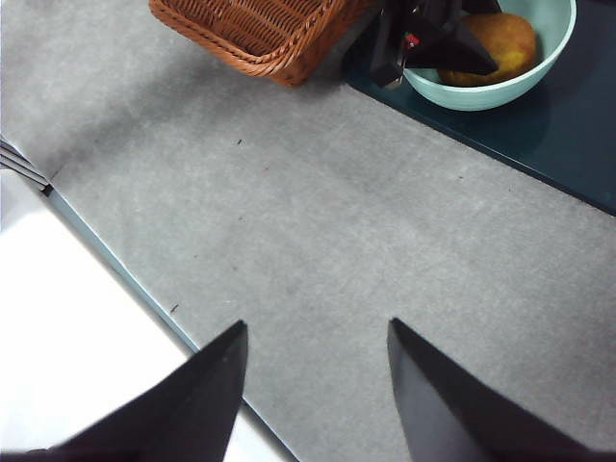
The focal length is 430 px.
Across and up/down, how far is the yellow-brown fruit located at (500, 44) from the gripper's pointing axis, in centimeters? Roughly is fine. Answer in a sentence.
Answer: The gripper should go 13 cm to the right and 8 cm up.
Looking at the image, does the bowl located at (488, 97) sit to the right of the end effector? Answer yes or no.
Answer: Yes.
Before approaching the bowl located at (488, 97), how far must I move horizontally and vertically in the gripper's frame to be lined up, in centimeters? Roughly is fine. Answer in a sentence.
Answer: The gripper should go 12 cm to the right and 5 cm up.
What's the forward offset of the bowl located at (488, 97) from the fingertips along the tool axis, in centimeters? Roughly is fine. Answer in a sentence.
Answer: The approach depth from the fingertips to the bowl located at (488, 97) is about 20 cm.
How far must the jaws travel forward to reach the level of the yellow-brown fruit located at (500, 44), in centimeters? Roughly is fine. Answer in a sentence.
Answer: Depth-wise, along the approach, the yellow-brown fruit located at (500, 44) lies in front of the fingers by 22 cm.
